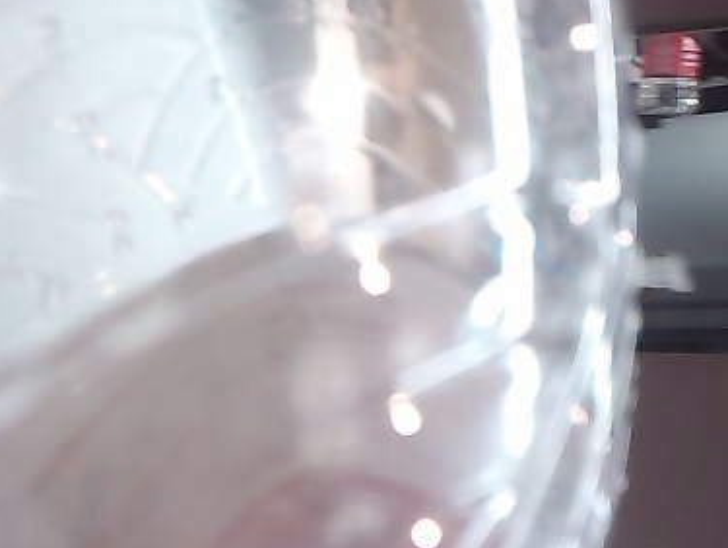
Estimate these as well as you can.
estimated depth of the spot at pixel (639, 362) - 22.8 in.
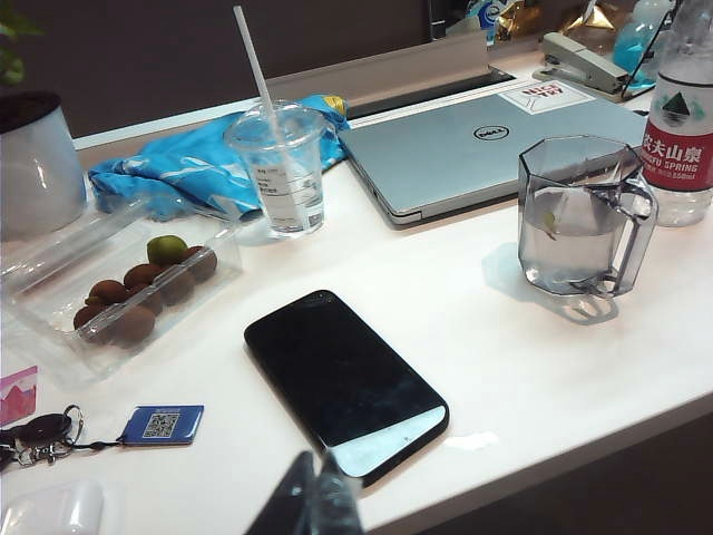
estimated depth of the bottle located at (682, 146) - 16.2 in.
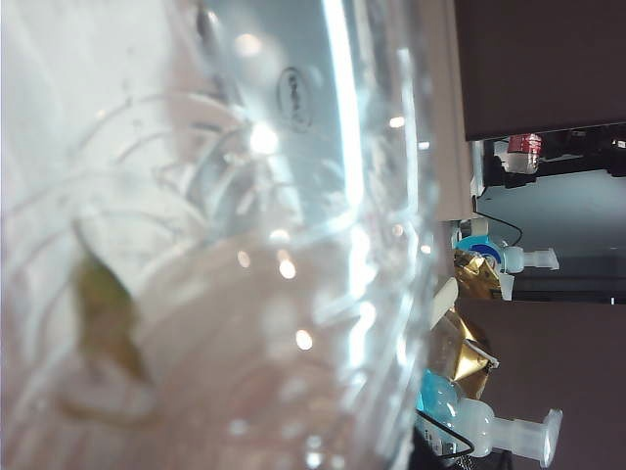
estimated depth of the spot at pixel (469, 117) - 20.9 in.
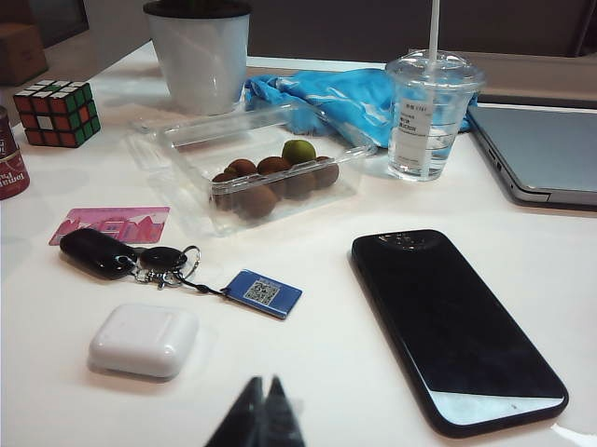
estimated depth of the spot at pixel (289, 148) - 16.8 in.
